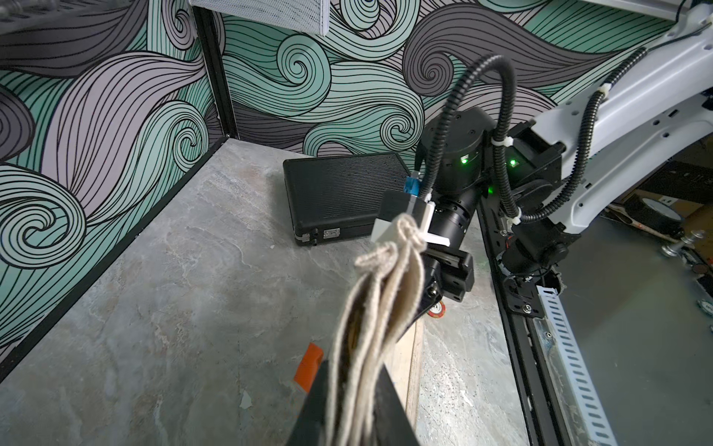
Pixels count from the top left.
The vector from the flat black case near (338, 194) to the spot at pixel (235, 426) has a length of 0.382 m.
The camera is separated from the flat black case near (338, 194) by 0.520 m.
The spot at pixel (94, 403) lies at roughly 0.319 m from the camera.
The spot at pixel (475, 291) is at a depth of 0.485 m.
Measured from the camera, the farther of the spot at pixel (110, 164) and the spot at pixel (261, 164) is the spot at pixel (261, 164).
Out of the spot at pixel (235, 426) and the spot at pixel (539, 58), the one further from the camera is the spot at pixel (539, 58).
The z-distance from the camera to the spot at pixel (357, 165) is 0.591 m.
Going straight from the spot at pixel (261, 164) to the spot at pixel (94, 403) covers 0.499 m.
